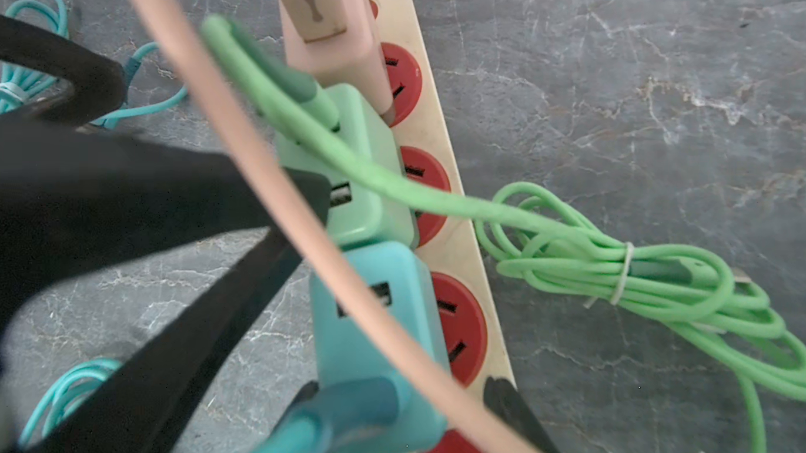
In the approach direction, what's the distance between the fingertips and the cream power strip at (450,250)?
About 5.0 centimetres.
Where's the teal charger block at (348,359) relative to the claw, left or right?
Left.
Which side would I find the cream power strip at (450,250) on relative to my fingers, left or right?
Right.
To aim straight at the teal charger block at (348,359), how far up or down in the gripper frame should the gripper travel?
Up: 1.7 centimetres.
please estimate depth for the teal charger block at (348,359)
About 8.4 centimetres.
For alignment with the cream power strip at (450,250), how much vertical motion in the tool frame does the gripper need?
Up: 0.4 centimetres.
